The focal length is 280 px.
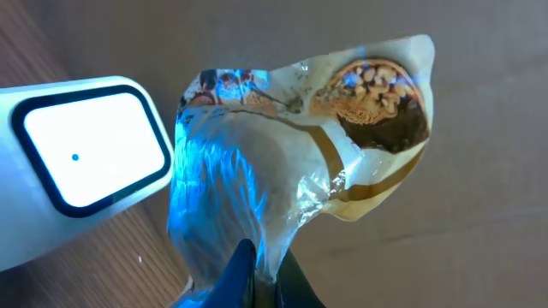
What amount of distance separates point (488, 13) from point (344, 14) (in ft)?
0.329

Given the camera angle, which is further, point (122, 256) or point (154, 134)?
point (122, 256)

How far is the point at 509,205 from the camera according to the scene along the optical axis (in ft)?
0.783

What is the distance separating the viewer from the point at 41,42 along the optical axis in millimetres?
241

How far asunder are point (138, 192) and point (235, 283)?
5.79 inches

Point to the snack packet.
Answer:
[291,154]

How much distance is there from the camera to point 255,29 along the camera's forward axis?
230 millimetres

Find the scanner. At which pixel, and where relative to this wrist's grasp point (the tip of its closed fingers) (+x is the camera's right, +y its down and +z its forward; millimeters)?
(82, 158), offset (-111, -31, 68)

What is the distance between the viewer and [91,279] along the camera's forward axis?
218mm

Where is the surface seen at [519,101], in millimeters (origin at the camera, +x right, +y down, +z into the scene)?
(190, -40, 211)

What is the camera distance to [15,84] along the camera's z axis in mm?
210

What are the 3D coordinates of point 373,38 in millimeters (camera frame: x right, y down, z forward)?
(80, -90, 215)

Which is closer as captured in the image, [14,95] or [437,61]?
[14,95]

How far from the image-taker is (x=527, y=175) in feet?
0.749

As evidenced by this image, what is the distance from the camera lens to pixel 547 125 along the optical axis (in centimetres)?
21.3

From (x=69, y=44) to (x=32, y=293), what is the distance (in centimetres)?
21.3

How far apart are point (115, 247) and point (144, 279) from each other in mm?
44

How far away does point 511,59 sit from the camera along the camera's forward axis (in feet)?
0.667

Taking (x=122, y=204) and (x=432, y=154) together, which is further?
(x=432, y=154)
